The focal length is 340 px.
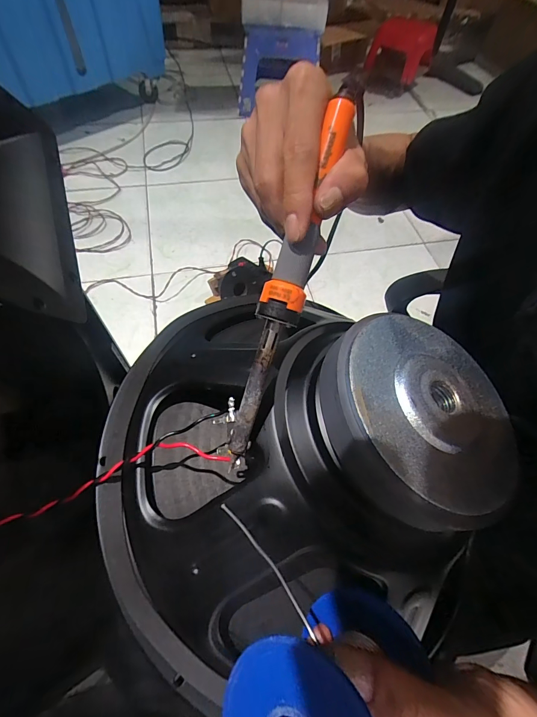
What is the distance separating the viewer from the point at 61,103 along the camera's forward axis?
1.104 meters

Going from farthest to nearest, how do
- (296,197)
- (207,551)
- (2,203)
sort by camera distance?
(2,203)
(207,551)
(296,197)

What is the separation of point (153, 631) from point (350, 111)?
329 mm

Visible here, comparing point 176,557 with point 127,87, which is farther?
point 127,87

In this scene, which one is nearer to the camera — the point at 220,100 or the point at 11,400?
the point at 11,400

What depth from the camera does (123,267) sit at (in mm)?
875

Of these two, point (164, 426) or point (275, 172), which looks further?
point (164, 426)

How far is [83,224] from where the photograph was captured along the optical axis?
936mm

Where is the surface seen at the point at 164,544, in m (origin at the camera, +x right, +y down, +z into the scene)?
(-0.067, 0.120, 0.217)

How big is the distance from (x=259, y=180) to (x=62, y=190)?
0.678 feet

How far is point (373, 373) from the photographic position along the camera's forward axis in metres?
0.200

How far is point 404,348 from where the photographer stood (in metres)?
0.220

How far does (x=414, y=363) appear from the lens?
0.214 m

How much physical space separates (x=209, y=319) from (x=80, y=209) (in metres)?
0.866

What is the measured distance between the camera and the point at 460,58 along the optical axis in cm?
175.2

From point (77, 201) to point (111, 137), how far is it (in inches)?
13.87

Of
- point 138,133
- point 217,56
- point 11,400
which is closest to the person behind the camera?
point 11,400

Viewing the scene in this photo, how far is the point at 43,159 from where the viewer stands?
27.6 centimetres

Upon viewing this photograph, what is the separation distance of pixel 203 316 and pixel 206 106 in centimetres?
142.2

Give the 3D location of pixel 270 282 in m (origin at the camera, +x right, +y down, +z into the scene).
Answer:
(0.001, -0.043, 0.190)

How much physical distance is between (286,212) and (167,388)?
0.160m

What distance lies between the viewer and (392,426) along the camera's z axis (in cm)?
18.5

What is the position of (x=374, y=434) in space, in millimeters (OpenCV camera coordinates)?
(56, 40, 178)
